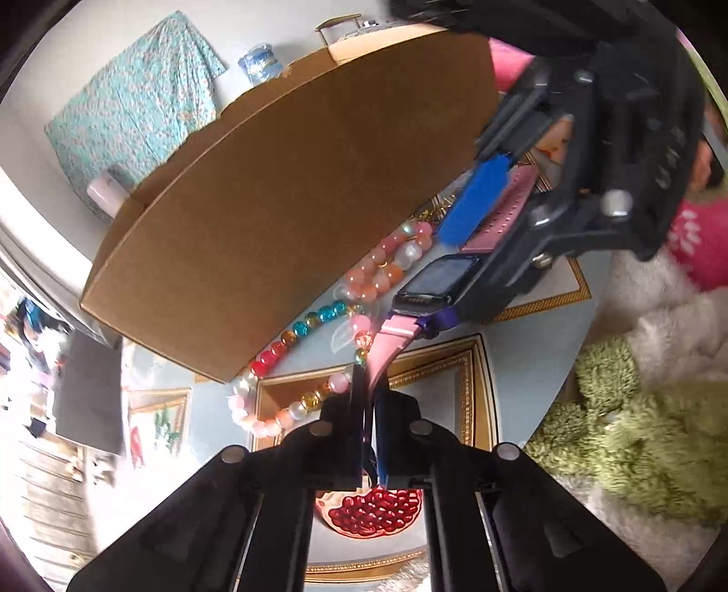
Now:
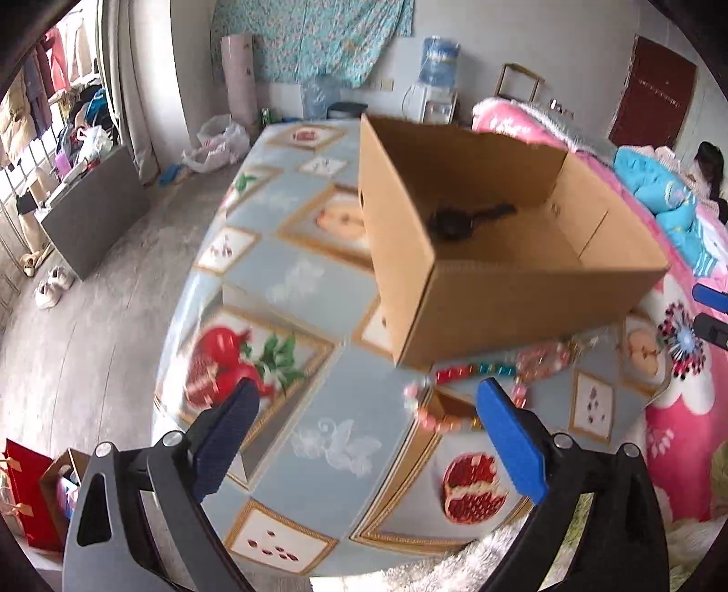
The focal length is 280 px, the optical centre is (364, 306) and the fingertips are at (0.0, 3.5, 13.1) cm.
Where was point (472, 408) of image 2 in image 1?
[309, 383]
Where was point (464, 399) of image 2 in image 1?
[298, 378]
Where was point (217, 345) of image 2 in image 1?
[135, 443]
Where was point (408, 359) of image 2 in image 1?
[226, 370]
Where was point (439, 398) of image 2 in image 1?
[269, 393]
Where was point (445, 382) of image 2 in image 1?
[269, 371]
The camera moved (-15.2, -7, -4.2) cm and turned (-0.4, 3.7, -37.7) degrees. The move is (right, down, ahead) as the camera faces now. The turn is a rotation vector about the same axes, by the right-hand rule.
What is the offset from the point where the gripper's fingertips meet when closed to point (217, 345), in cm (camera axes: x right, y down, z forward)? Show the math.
In image 1: (135, 443)
Lens distortion: too large to triangulate
Depth by eye ≈ 21.3 cm
Right of the camera ≈ -12.6 cm
Down from the camera ≈ 3.3 cm
Offset = (right, down, depth) - fingertips = (-12.6, 3.3, 21.3) - (0.0, 3.5, 13.1) = (-12.6, -0.2, 8.2) cm
If I closed now, would that point be between the fingertips? no
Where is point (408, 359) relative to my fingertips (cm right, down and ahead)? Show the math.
In image 1: (226, 370)
Lens distortion: too large to triangulate
Depth by eye ≈ 20.4 cm
Right of the camera = (x - centre x) × depth / focal length = (408 - 364) × 20.4 / 280 = 3.2 cm
Down from the camera = (y - centre y) × depth / focal length = (359 - 306) × 20.4 / 280 = 3.9 cm
Offset = (right, down, depth) - fingertips = (3.2, 3.9, 20.4) - (0.0, 3.5, 13.1) = (3.2, 0.4, 7.3) cm
If I closed now, would that point be between the fingertips? no
